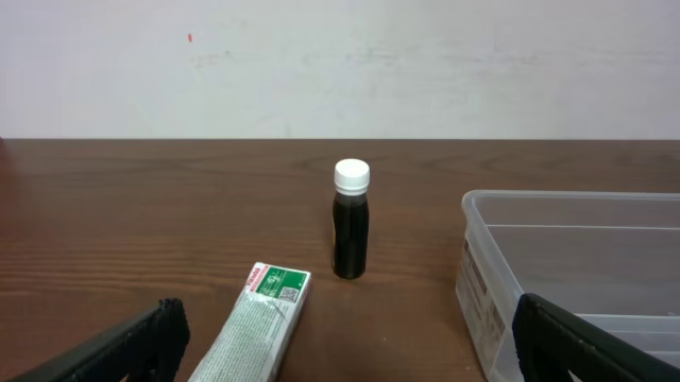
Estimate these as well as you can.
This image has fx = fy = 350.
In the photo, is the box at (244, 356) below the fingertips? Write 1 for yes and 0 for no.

1

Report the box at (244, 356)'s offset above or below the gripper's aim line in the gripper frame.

13.0 centimetres down

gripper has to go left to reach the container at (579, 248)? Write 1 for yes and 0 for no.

0

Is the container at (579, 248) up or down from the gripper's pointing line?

down

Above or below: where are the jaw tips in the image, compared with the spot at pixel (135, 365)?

above

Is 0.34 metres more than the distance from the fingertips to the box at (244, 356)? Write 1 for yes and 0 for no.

1

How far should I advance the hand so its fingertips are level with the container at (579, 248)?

18.0 centimetres

